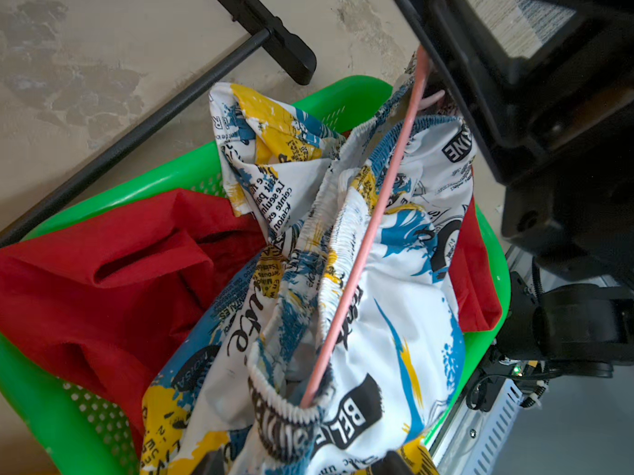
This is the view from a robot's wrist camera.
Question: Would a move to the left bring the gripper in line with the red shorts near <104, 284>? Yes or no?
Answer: Yes

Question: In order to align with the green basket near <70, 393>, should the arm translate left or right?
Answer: Left

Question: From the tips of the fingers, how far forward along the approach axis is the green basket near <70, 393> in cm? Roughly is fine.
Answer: 6cm

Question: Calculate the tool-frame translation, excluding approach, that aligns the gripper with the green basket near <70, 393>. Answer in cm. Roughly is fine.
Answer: Left 13cm, down 5cm

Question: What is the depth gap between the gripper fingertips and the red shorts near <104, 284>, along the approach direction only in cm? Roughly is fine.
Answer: 8cm

